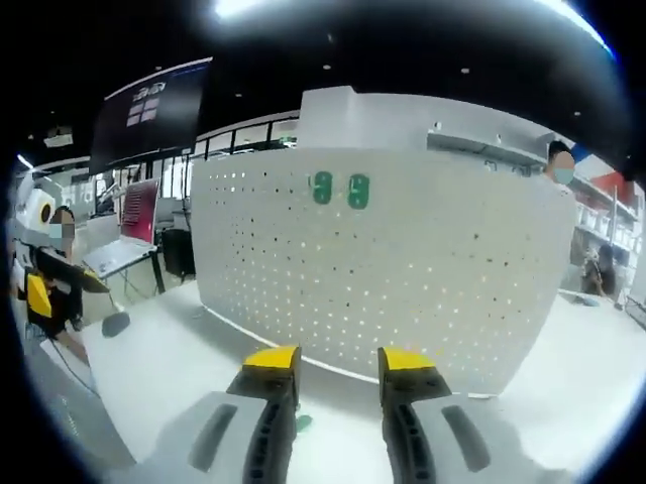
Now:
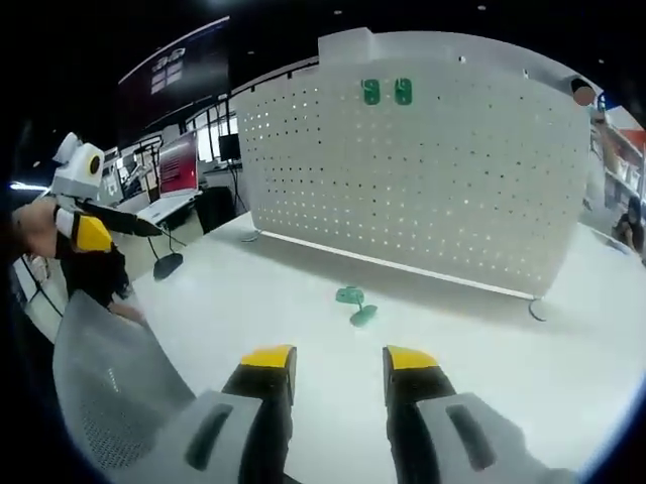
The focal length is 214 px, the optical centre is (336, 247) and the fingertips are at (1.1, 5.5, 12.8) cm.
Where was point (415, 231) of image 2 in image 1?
[360, 333]
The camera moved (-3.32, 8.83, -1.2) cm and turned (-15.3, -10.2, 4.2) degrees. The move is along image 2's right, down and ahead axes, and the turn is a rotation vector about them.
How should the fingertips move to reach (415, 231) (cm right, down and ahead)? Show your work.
Match in image 1: (360, 333)
Lens distortion: too large to triangulate
Depth by eye ~ 34.7 cm
Right of the camera ~ 13.5 cm
Down from the camera ~ -2.8 cm
Offset = (right, down, depth) - fingertips = (13.5, -2.8, 34.7) - (1.1, 5.5, 12.8) = (12.4, -8.3, 21.9) cm
Between the fingers? no
